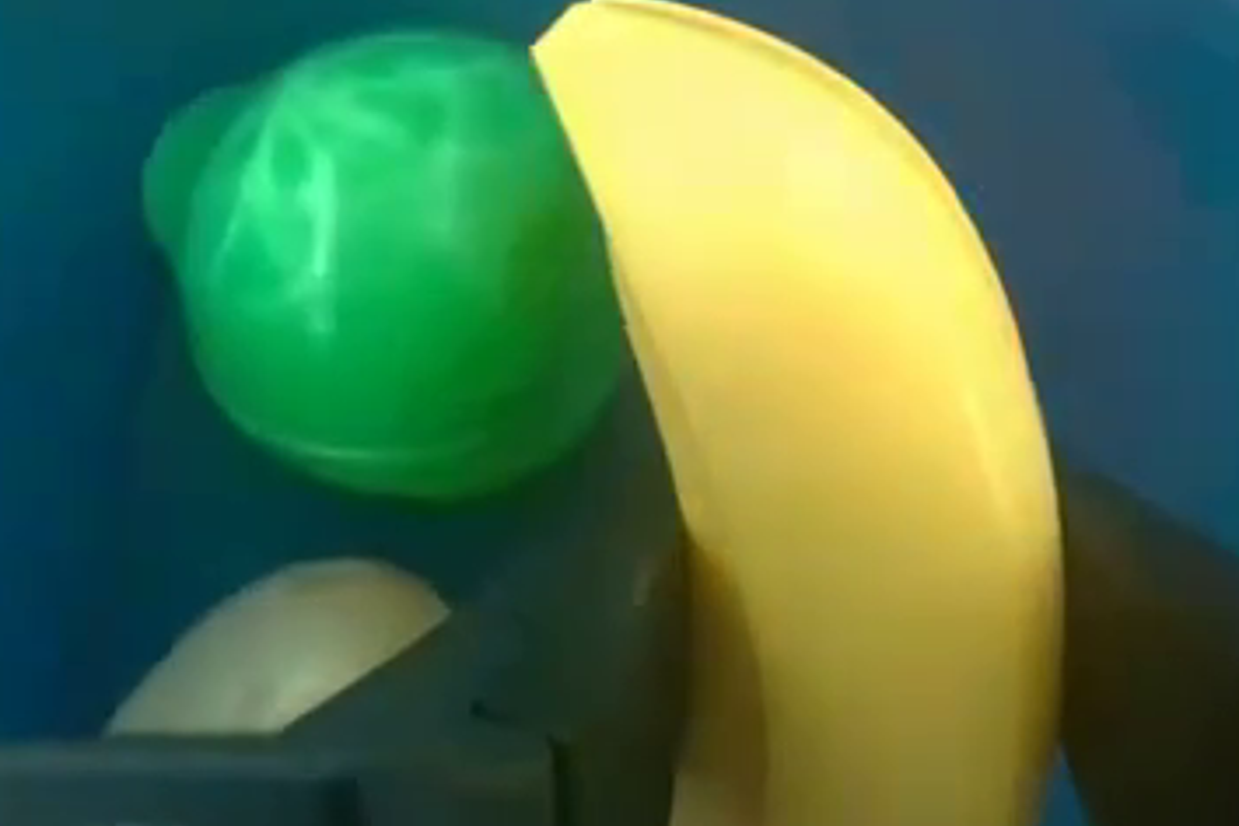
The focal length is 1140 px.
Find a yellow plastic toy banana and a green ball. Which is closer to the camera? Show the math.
Yellow plastic toy banana: pixel (806, 274), depth: about 8.8 cm
Green ball: pixel (362, 187), depth: about 11.2 cm
Compare the depths: 8.8 < 11.2
Answer: yellow plastic toy banana
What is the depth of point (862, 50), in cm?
11.6
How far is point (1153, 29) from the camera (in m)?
0.105
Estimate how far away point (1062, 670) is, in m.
0.092
